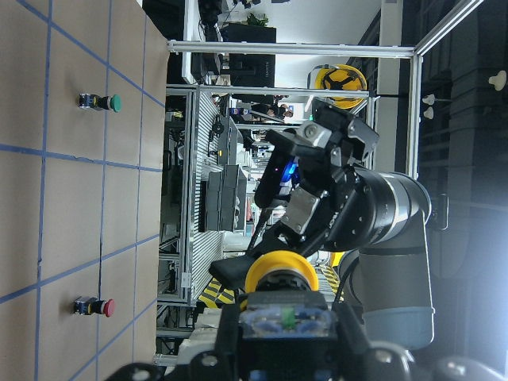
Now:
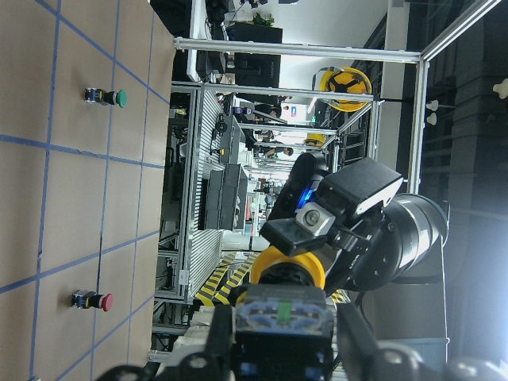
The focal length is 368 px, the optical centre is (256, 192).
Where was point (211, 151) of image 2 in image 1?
[209, 152]
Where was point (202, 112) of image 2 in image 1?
[199, 114]
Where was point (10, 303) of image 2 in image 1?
[11, 312]
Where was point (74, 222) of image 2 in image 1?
[73, 229]
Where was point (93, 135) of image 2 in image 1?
[89, 141]
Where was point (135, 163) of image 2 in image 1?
[132, 167]
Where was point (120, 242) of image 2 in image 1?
[120, 247]
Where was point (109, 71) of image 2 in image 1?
[103, 76]
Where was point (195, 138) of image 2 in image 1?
[192, 140]
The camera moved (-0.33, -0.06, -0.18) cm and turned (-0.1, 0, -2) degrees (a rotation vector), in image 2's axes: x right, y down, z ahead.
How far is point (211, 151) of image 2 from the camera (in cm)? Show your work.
Match in image 1: (209, 152)
Lens distortion: small
With the camera's turn undone = (209, 152) rotated by (0.1, 0, 2) degrees = (210, 150)
Shift in x = 210 - 211 = -1 px, too small to triangulate
Depth ~ 241.1 cm
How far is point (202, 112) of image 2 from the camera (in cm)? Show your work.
Match in image 1: (199, 114)
Lens distortion: small
With the camera's turn undone = (199, 114) rotated by (0.1, 0, 2) degrees = (202, 111)
Shift in y = 111 - 112 = -1 px, too small to triangulate
Depth ~ 204.9 cm
